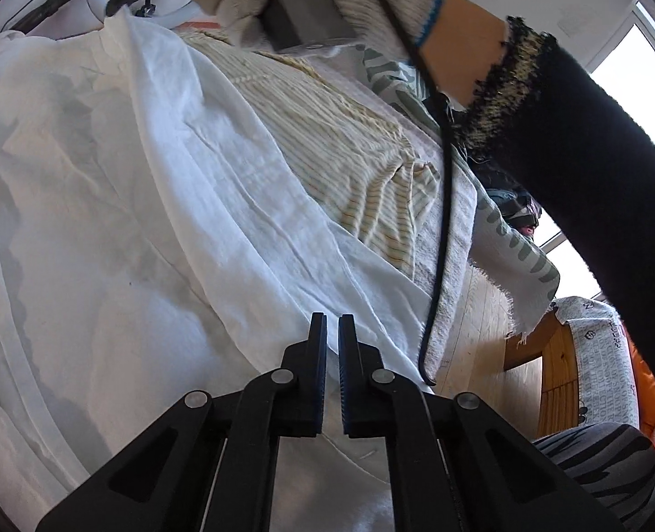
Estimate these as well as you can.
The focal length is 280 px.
The yellow-striped garment @ (328, 139) — depth? In centimeters, please. Number only. Answer: 26.8
The wooden floor @ (485, 354) — depth? In centimeters, please. Number only. Answer: 88.5
Please tell me the depth of the white shirt @ (117, 202) as seen from the camera. In centimeters, please. Number only. Answer: 11.9
